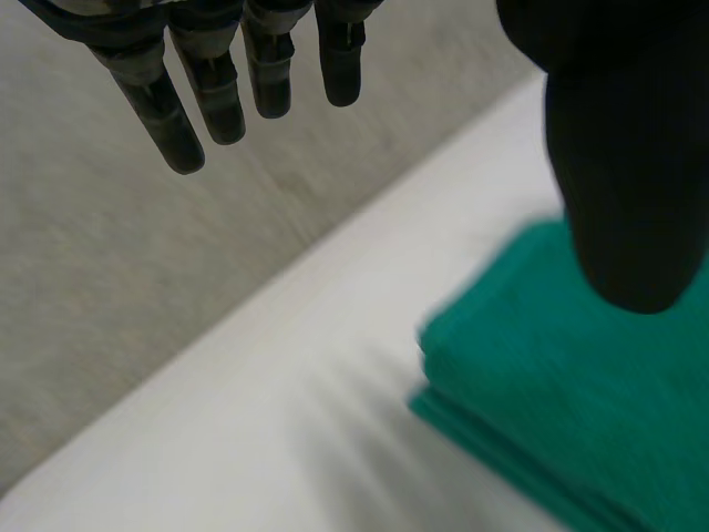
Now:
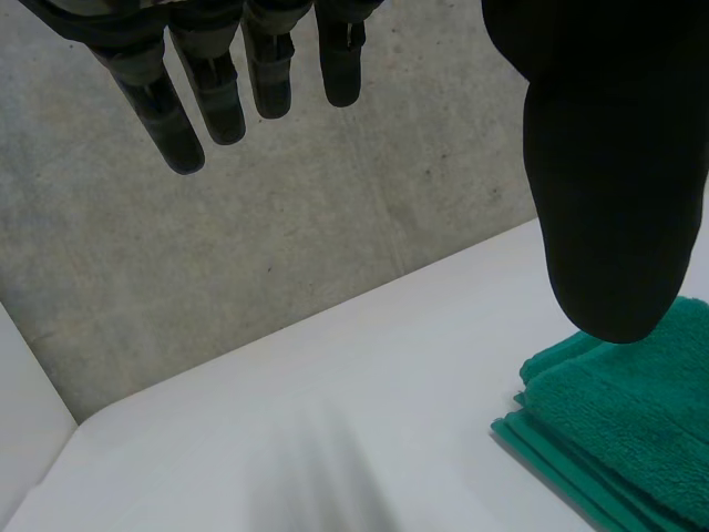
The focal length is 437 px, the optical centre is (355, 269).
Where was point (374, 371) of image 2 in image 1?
[290, 367]
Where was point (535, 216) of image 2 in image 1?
[433, 153]
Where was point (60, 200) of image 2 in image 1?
out of view
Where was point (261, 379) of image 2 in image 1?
[177, 406]
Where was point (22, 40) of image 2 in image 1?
out of view
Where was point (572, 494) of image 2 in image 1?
[500, 464]
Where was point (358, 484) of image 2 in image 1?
[279, 512]
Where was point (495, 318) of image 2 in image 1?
[405, 274]
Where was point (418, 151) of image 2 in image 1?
[292, 112]
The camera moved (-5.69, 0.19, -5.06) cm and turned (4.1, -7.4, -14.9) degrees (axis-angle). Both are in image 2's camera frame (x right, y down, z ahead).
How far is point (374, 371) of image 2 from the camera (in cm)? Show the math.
Match in image 1: (290, 367)
Lens distortion: small
With the camera's turn undone = (290, 367) rotated by (-4.1, 7.4, 14.9) degrees = (319, 386)
Disparity in x = 319 - 374 = -55 px
Pixels from centre = 319 - 355 = -36 px
Depth = (focal length * move right - pixels from centre * move ahead) / disparity = (437 * (-5.69) - (-36) * (-5.06)) / (-55) = (-2486.53 - 182.16) / (-55) = -2668.69 / (-55) = 48.5 cm
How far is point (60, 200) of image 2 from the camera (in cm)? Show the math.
Match in image 1: out of view, so can't triangulate
Estimated depth ≈ 60.6 cm
